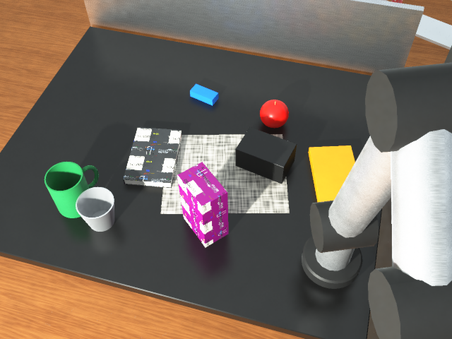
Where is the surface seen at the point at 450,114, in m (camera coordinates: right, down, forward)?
(0.251, -0.062, 0.565)

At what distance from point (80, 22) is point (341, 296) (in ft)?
8.090

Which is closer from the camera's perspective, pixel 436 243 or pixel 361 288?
pixel 436 243

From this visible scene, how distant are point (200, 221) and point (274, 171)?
255mm

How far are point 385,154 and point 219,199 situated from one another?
0.447 meters

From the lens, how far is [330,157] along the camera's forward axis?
1287mm

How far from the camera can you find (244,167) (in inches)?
50.80

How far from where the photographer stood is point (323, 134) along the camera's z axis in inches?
53.75

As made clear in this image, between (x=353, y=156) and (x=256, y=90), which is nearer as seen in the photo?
(x=353, y=156)

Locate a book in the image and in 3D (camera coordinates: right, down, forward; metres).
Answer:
(153, 157), at (-0.186, -0.030, 1.296)

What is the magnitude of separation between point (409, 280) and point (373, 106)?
21.2 centimetres

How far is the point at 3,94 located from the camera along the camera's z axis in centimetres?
261.8

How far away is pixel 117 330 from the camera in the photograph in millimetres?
1860

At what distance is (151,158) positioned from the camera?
1295 millimetres

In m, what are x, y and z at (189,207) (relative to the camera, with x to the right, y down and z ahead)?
(-0.080, 0.085, 1.114)

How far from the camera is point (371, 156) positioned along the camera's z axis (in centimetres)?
70.0

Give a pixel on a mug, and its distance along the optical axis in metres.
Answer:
(65, 181), 1.227 metres

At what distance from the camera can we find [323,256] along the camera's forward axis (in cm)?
106.0

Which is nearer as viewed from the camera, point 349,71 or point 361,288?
point 361,288
